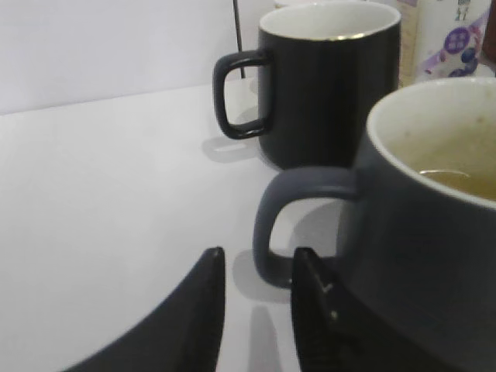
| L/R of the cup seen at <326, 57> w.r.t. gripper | right |
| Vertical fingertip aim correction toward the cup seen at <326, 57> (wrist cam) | up |
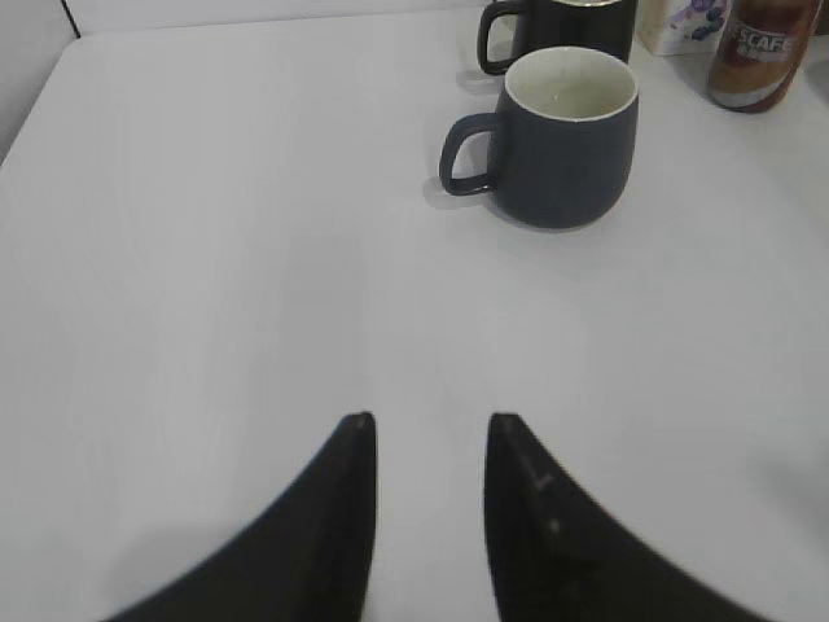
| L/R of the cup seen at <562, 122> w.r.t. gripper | right |
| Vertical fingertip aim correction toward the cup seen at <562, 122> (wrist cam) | up |
